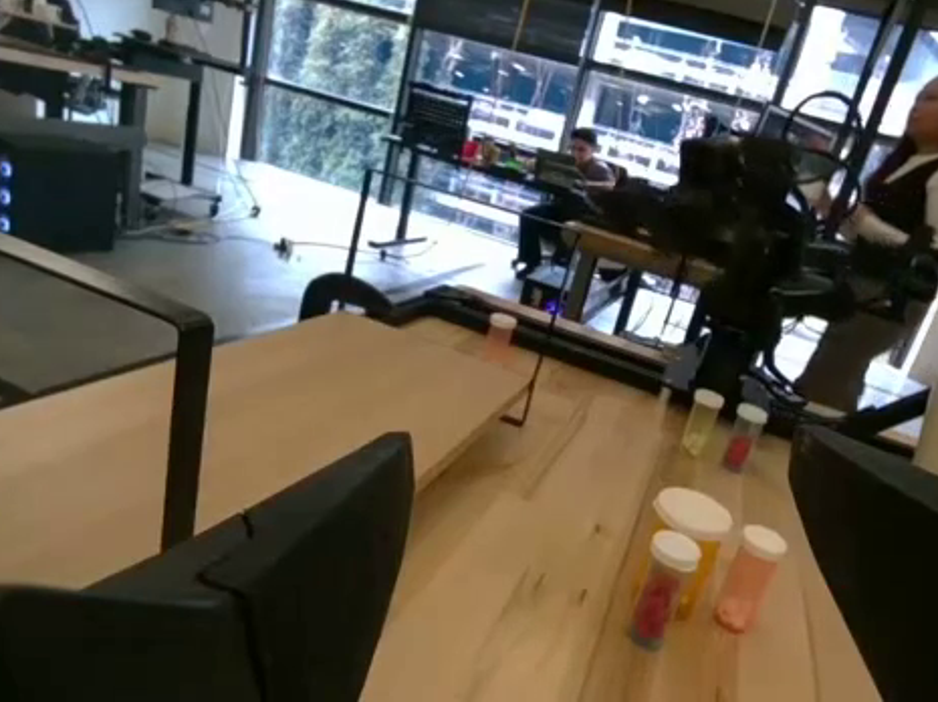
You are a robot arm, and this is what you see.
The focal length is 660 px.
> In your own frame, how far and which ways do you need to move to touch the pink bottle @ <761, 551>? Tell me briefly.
The pink bottle @ <761, 551> is 11.8 cm to the right, 18.8 cm down and 22.1 cm forward.
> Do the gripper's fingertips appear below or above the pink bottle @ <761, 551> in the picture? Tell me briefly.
In the picture, the gripper's fingertips are above the pink bottle @ <761, 551>.
